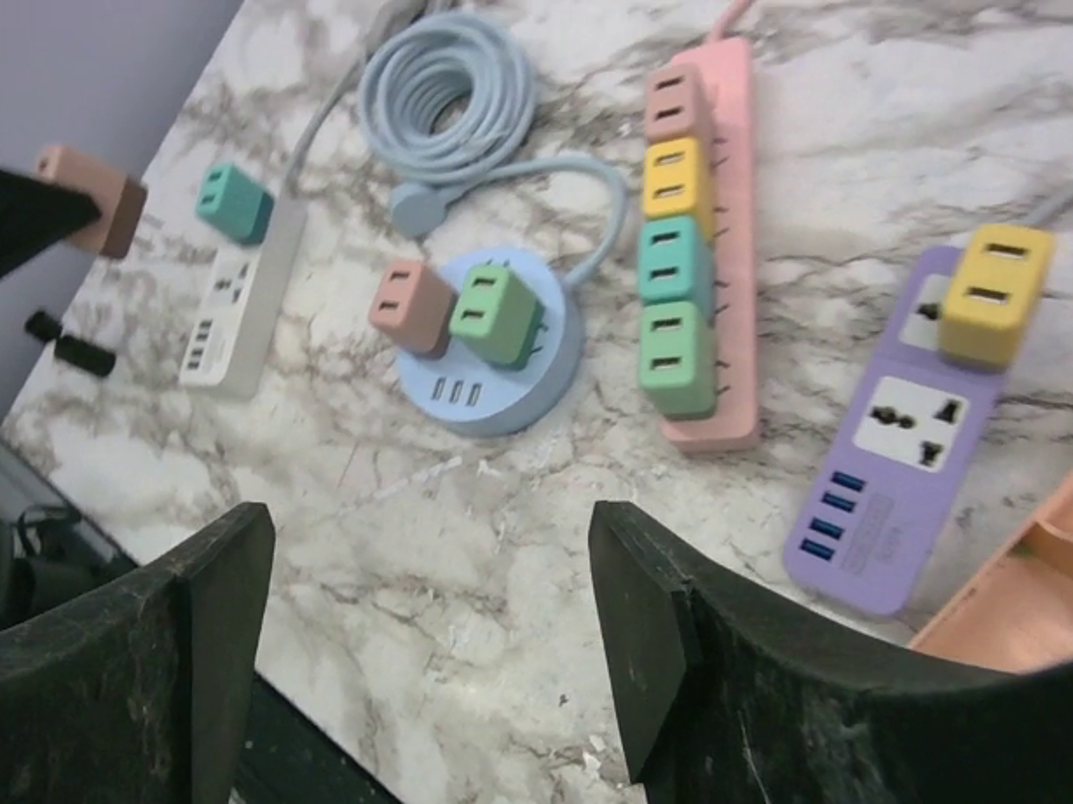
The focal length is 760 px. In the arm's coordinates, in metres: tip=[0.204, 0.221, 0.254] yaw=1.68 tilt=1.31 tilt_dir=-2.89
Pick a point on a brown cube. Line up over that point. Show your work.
Brown cube: pixel (74, 170)
Going straight down, the gripper lands at: (702, 643)
Offset right in the image ≈ -0.210 m
Offset up in the image ≈ 0.201 m
Image right, in the arm's axes = (cos(yaw), sin(yaw)) = (cos(1.68), sin(1.68)) = (-0.109, 0.994)
Image up, in the arm's axes = (-sin(yaw), cos(yaw)) = (-0.994, -0.109)
Move = offset right * image right + offset up * image up = -0.210 * (-0.109, 0.994) + 0.201 * (-0.994, -0.109) = (-0.177, -0.231) m
Goal = tip + move = (0.204, 0.221) + (-0.177, -0.231) = (0.027, -0.010) m
Distance to move = sqrt((-0.177)^2 + (-0.231)^2) = 0.291 m
Already lined up (within 0.02 m)? 0.291 >= 0.02, so no
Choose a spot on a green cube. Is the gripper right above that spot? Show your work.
Green cube: pixel (496, 313)
Going straight down, the gripper lands at: (702, 643)
Offset right in the image ≈ -0.063 m
Offset up in the image ≈ 0.153 m
Image right, in the arm's axes = (cos(yaw), sin(yaw)) = (cos(1.68), sin(1.68)) = (-0.109, 0.994)
Image up, in the arm's axes = (-sin(yaw), cos(yaw)) = (-0.994, -0.109)
Move = offset right * image right + offset up * image up = -0.063 * (-0.109, 0.994) + 0.153 * (-0.994, -0.109) = (-0.145, -0.079) m
Goal = tip + move = (0.204, 0.221) + (-0.145, -0.079) = (0.059, 0.142) m
Distance to move = sqrt((-0.145)^2 + (-0.079)^2) = 0.165 m
Lined up (within 0.02 m)? 0.165 >= 0.02, so no
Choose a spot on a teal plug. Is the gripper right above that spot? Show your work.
Teal plug: pixel (232, 204)
Going straight down, the gripper lands at: (702, 643)
Offset right in the image ≈ -0.259 m
Offset up in the image ≈ 0.299 m
Image right, in the arm's axes = (cos(yaw), sin(yaw)) = (cos(1.68), sin(1.68)) = (-0.109, 0.994)
Image up, in the arm's axes = (-sin(yaw), cos(yaw)) = (-0.994, -0.109)
Move = offset right * image right + offset up * image up = -0.259 * (-0.109, 0.994) + 0.299 * (-0.994, -0.109) = (-0.269, -0.290) m
Goal = tip + move = (0.204, 0.221) + (-0.269, -0.290) = (-0.065, -0.069) m
Distance to move = sqrt((-0.269)^2 + (-0.290)^2) = 0.396 m
Lined up (within 0.02 m)? 0.396 >= 0.02, so no
